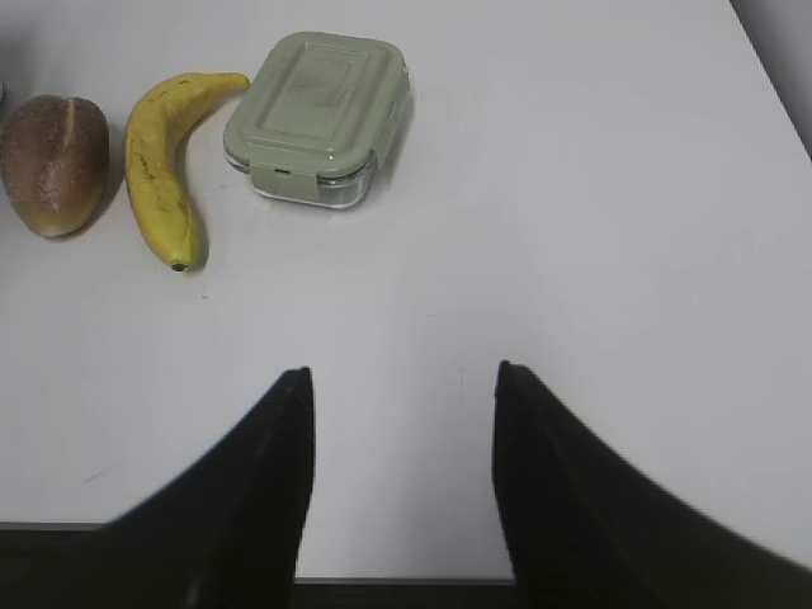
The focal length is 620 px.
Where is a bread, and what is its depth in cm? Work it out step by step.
Location: (52, 161)
Endpoints: (55, 95), (55, 237)
Apparent span = 237 − 95 = 142 px
Physical span ≈ 9.9 cm
Distance from the camera = focal length × physical span ÷ apparent span = 620 × 9.9 ÷ 142 = 43.2 cm
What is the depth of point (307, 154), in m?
0.400
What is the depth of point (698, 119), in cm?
51.4
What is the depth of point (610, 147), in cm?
49.6
